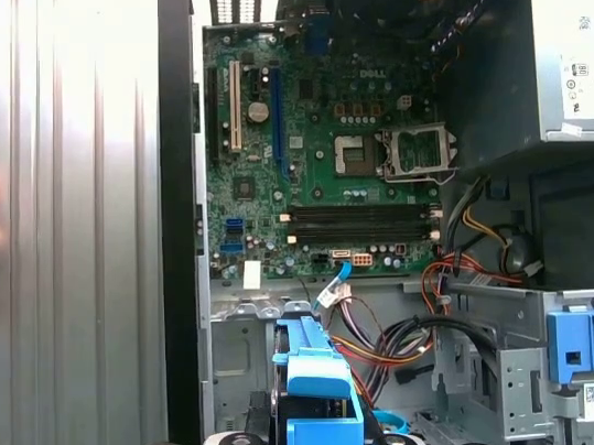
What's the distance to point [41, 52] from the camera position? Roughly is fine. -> 43 centimetres
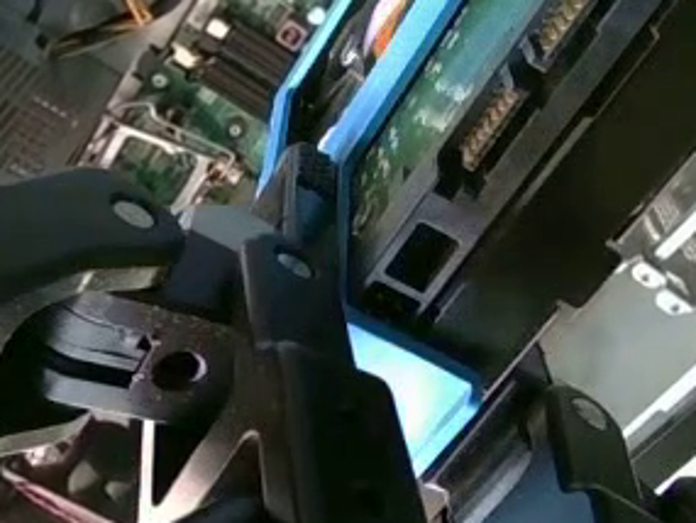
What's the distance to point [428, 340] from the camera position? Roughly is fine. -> 14 centimetres
